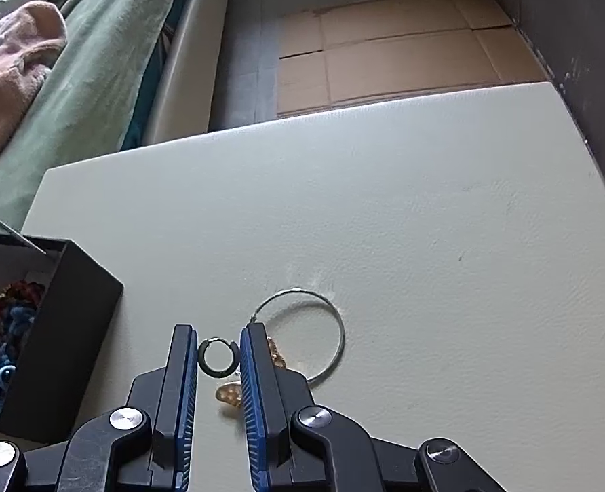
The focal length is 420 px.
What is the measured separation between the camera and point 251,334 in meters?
0.12

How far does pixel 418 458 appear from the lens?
2.97 inches

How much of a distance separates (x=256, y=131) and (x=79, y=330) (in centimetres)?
18.4

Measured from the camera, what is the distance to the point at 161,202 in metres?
0.28

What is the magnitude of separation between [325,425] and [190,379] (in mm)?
34

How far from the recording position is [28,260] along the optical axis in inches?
9.48

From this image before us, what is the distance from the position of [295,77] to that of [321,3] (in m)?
0.39

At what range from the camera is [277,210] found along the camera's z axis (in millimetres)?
256

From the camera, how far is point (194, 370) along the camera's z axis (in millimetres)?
99

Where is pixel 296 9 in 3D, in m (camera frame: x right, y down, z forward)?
(0.010, -0.754, 1.194)

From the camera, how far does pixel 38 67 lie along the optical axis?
443mm

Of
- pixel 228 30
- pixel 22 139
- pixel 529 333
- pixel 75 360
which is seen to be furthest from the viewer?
pixel 228 30

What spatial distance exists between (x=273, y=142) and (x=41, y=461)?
0.827 feet

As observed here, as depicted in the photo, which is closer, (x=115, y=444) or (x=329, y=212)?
(x=115, y=444)

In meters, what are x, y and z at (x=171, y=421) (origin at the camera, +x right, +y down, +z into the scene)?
(-0.025, 0.036, 0.078)

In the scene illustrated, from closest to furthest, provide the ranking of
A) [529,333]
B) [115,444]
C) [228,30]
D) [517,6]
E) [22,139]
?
[115,444] < [529,333] < [22,139] < [517,6] < [228,30]

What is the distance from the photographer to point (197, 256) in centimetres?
25.2

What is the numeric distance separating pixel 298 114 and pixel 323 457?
0.94m

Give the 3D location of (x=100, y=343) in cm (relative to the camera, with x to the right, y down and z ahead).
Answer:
(-12.3, 6.2, 23.3)

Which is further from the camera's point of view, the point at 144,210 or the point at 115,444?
the point at 144,210

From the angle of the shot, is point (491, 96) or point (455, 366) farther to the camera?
point (491, 96)

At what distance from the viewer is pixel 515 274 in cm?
19.9

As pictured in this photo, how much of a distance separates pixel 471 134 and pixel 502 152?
0.077 ft
